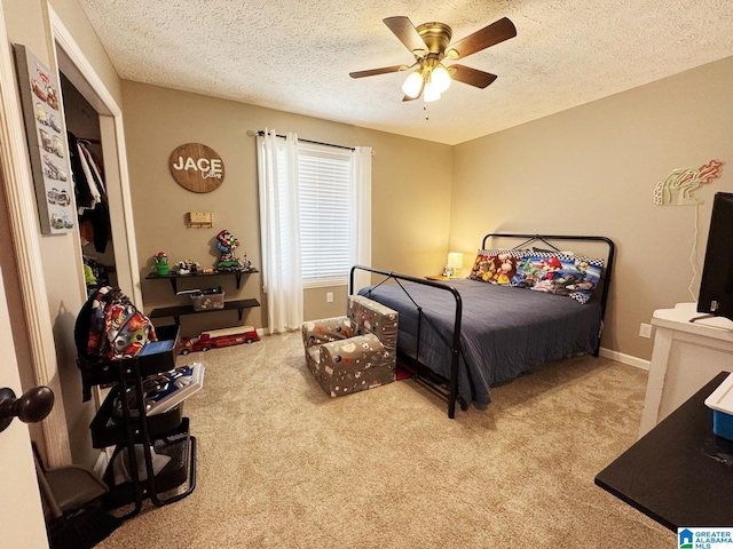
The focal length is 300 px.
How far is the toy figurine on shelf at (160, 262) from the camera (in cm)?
286.1
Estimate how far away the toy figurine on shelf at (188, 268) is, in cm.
302.3
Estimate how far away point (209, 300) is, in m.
3.02
